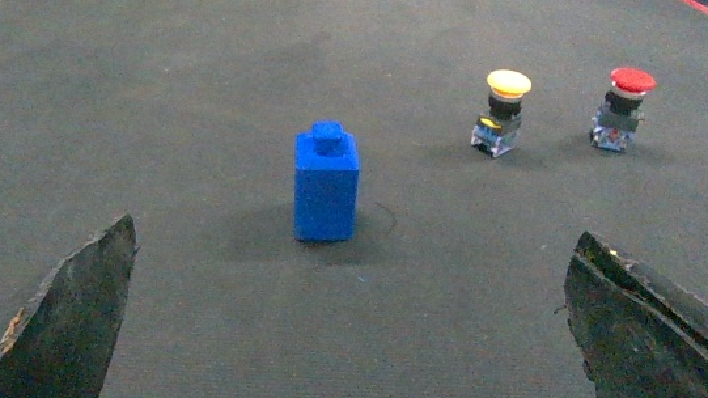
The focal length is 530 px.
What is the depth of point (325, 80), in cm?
66.0
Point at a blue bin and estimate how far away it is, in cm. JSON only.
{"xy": [326, 151], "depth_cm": 38.6}
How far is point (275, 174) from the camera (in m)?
0.486
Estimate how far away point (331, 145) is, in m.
0.383
